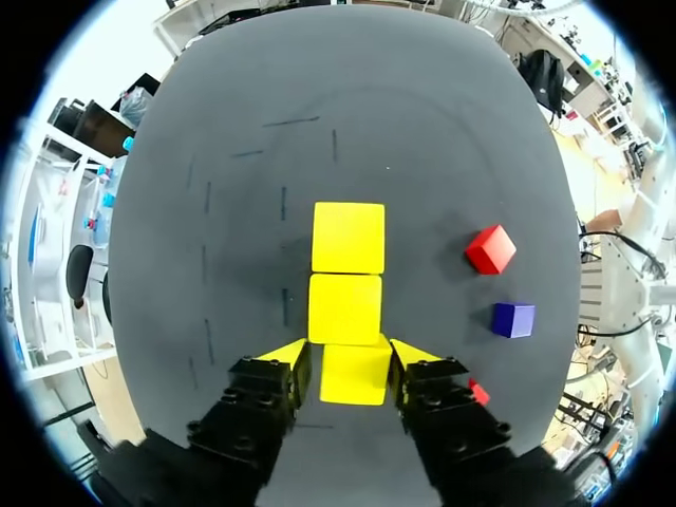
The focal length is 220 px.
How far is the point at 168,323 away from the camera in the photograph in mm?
175

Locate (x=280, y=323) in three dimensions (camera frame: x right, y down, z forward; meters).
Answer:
(-0.057, 0.056, 0.177)

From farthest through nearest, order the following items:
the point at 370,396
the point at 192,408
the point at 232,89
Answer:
the point at 232,89, the point at 192,408, the point at 370,396

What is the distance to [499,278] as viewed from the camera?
0.18m

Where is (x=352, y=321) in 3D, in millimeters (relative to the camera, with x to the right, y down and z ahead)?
(2, 26, 90)

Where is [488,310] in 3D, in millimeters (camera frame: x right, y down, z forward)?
(134, 50, 177)

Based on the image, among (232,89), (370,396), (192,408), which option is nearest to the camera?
(370,396)

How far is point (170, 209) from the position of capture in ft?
0.61

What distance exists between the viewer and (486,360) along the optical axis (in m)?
0.17

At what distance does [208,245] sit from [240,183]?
0.219 feet

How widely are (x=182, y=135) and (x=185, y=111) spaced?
2.05 inches

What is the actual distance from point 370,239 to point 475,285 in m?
0.14

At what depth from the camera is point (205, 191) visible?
0.611ft

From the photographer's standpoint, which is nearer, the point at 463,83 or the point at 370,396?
the point at 370,396

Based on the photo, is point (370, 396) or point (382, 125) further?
point (382, 125)

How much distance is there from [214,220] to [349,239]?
160 mm

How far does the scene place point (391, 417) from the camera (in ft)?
0.56

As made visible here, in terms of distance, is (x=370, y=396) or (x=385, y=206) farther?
(x=385, y=206)

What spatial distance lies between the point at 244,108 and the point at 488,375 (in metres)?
0.40

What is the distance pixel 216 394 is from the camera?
0.17 meters

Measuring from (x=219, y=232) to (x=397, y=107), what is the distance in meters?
0.22

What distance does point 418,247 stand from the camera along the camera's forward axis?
18.2cm

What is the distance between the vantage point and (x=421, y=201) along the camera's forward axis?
185 millimetres
